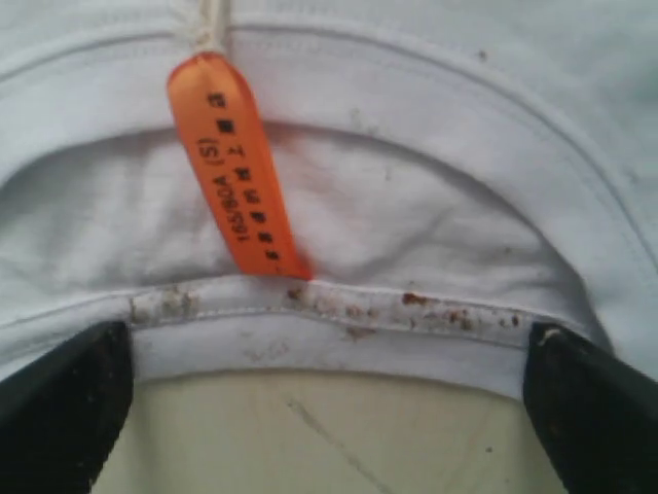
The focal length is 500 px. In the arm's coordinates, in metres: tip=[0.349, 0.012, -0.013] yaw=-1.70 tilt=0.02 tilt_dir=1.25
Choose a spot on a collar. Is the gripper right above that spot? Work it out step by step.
Collar: at (339, 319)
Going straight down, the gripper lands at: (334, 356)
Error right in the image ≈ 0.002 m
Error up in the image ≈ 0.011 m
Image right, in the arm's axes = (cos(yaw), sin(yaw)) = (cos(-1.70), sin(-1.70)) = (-0.129, -0.992)
Image up, in the arm's axes = (-sin(yaw), cos(yaw)) = (0.992, -0.129)
Move = error right × image right + error up × image up = 0.002 × (-0.129, -0.992) + 0.011 × (0.992, -0.129) = (0.011, -0.003) m
Target = tip + move = (0.349, 0.012) + (0.011, -0.003) = (0.360, 0.009) m
Distance to move = √(0.011² + (-0.003)²) = 0.011 m
Lined up (within 0.02 m)? 0.011 < 0.02, so yes
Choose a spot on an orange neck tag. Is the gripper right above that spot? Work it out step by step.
Orange neck tag: at (231, 164)
Going straight down, the gripper lands at: (334, 356)
Error right in the image ≈ -0.019 m
Error up in the image ≈ 0.049 m
Image right, in the arm's axes = (cos(yaw), sin(yaw)) = (cos(-1.70), sin(-1.70)) = (-0.129, -0.992)
Image up, in the arm's axes = (-sin(yaw), cos(yaw)) = (0.992, -0.129)
Move = error right × image right + error up × image up = -0.019 × (-0.129, -0.992) + 0.049 × (0.992, -0.129) = (0.051, 0.013) m
Target = tip + move = (0.349, 0.012) + (0.051, 0.013) = (0.400, 0.025) m
Distance to move = √(0.051² + 0.013²) = 0.053 m
Lined up (within 0.02 m)? 0.053 ≥ 0.02, so no
